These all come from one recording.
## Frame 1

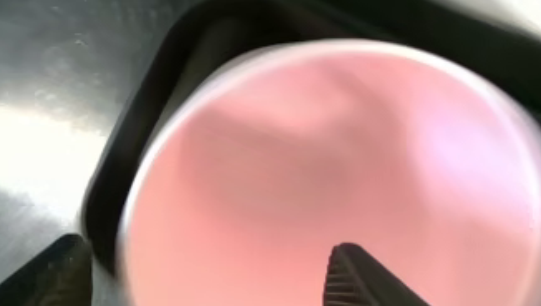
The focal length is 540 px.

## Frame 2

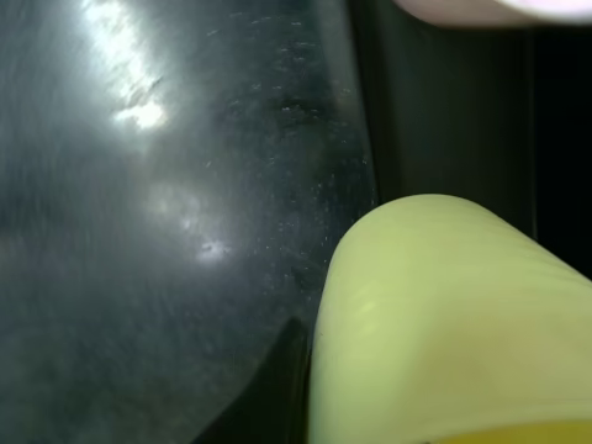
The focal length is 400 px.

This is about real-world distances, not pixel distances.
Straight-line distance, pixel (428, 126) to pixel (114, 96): 5.4 in.
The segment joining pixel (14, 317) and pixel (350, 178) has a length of 7.0 in.
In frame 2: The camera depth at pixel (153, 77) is 6.6 in.
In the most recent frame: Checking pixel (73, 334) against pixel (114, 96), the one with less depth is pixel (114, 96).
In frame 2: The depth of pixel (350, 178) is 7.2 in.
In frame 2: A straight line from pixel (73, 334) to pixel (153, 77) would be 5.2 in long.
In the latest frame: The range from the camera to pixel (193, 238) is 7.4 in.
